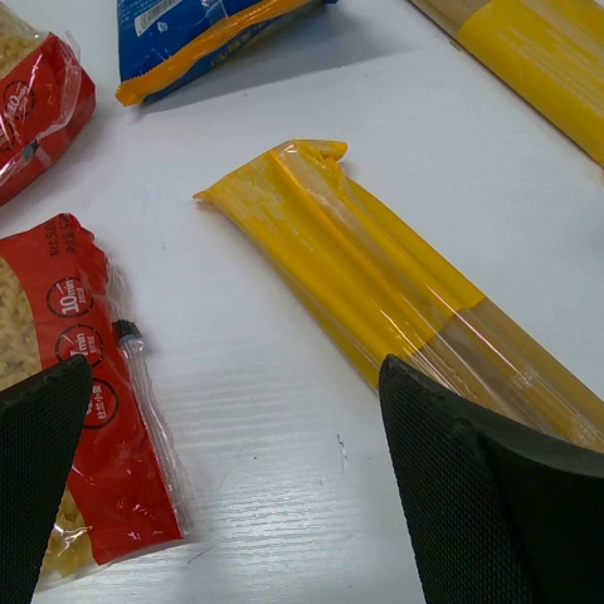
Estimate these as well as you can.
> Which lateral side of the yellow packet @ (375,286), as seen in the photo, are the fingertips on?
Left
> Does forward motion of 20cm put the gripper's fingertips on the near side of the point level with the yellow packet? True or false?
False
